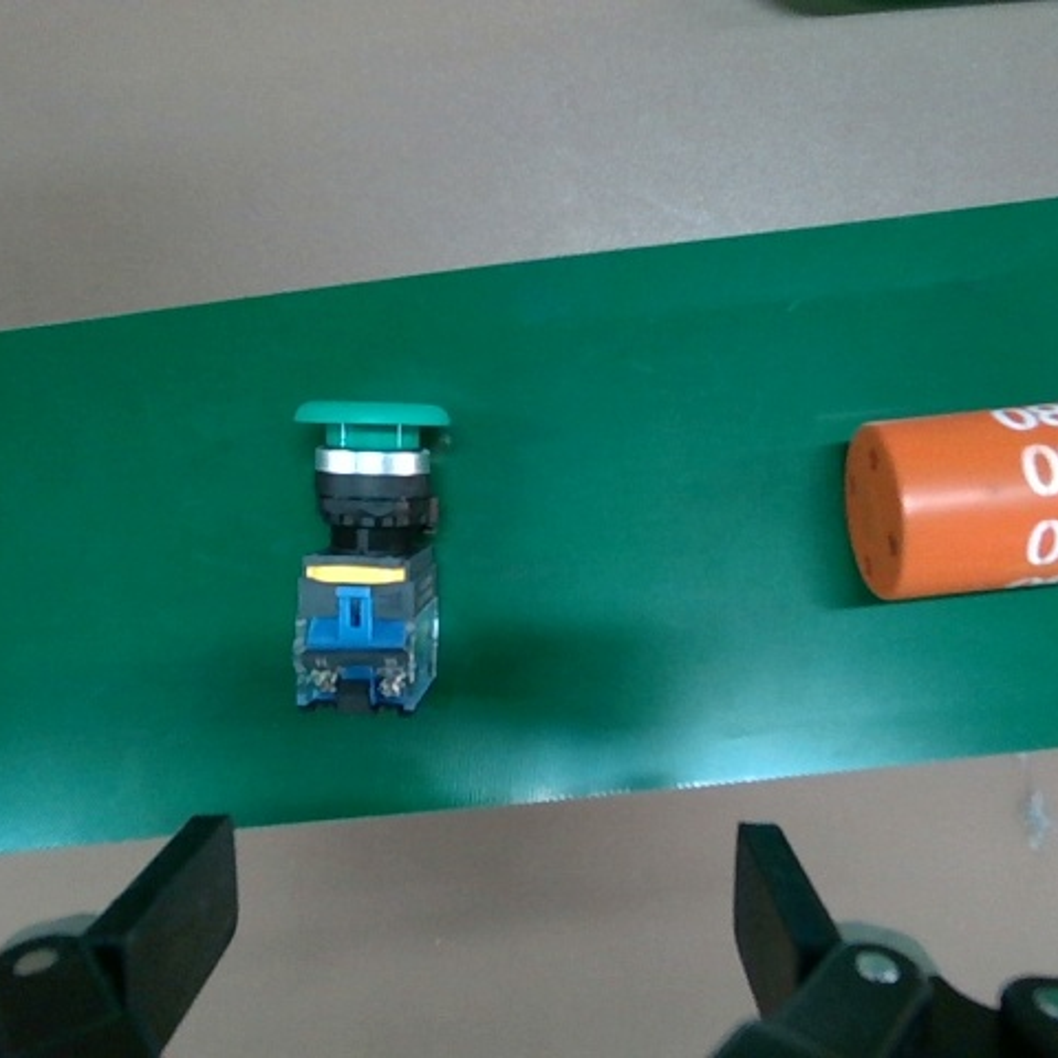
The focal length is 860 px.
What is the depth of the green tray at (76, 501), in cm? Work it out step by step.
True span ≈ 14.6 cm
Edge pixels: (517, 265), (573, 797)
Span in pixels = √((573 - 517)² + (797 - 265)²) = 535 px
Distance = focal length × true span / span in pixels = 860 × 14.6 / 535 = 23.5 cm
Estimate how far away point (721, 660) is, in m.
0.233
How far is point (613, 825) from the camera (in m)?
0.314
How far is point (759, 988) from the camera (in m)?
0.130
